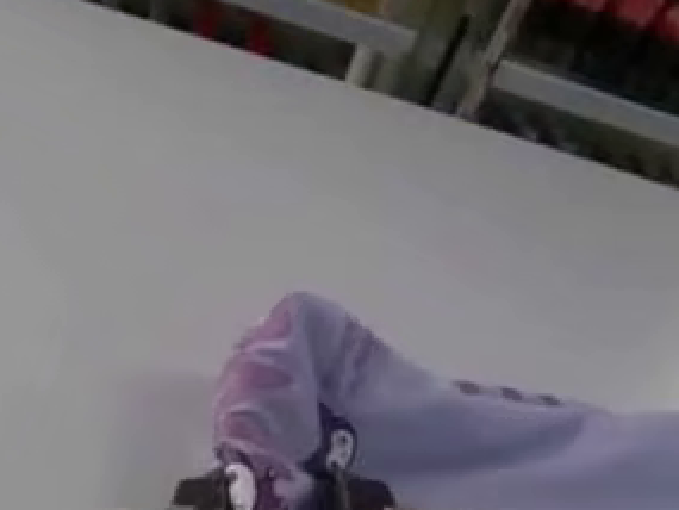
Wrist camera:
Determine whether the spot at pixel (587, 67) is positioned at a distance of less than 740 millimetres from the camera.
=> No
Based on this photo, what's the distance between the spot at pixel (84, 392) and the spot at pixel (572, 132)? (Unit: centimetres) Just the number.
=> 133.6
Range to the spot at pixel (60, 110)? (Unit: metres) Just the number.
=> 0.391
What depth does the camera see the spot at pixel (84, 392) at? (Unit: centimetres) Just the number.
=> 24.4
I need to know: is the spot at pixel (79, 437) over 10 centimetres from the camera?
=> Yes
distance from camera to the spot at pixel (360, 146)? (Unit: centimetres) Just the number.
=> 50.0
